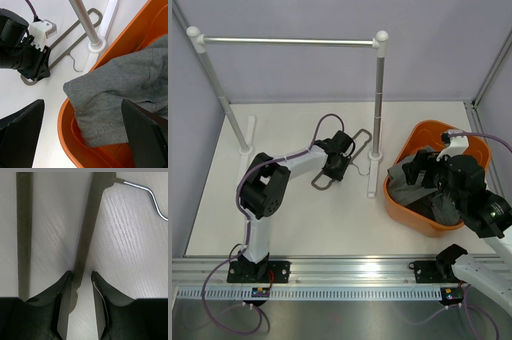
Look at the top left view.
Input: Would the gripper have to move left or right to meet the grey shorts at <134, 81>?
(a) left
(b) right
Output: b
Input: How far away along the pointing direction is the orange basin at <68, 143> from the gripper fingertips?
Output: 0.4 inches
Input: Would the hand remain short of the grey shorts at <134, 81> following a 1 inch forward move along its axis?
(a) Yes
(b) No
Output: a
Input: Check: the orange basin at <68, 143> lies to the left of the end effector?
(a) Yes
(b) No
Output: a
